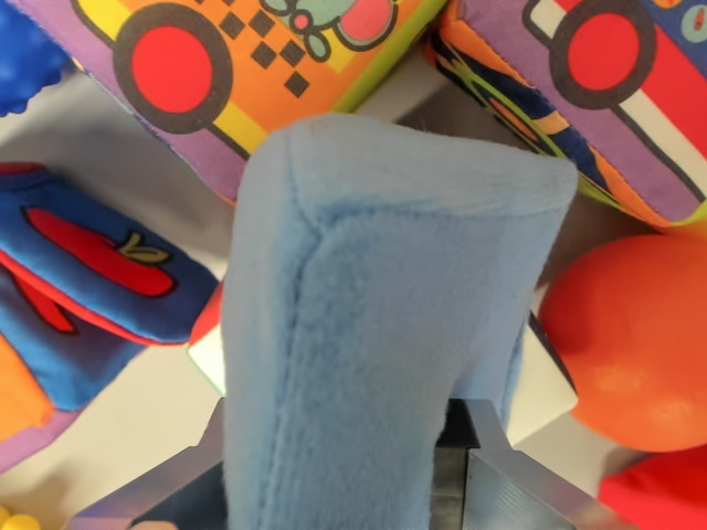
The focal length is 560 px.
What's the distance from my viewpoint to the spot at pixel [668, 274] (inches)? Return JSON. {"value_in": 6.6}
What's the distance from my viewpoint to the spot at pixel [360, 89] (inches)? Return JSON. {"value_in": 5.1}
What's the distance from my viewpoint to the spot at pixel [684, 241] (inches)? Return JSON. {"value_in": 7.1}
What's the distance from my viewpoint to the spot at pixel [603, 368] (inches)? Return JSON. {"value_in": 6.6}
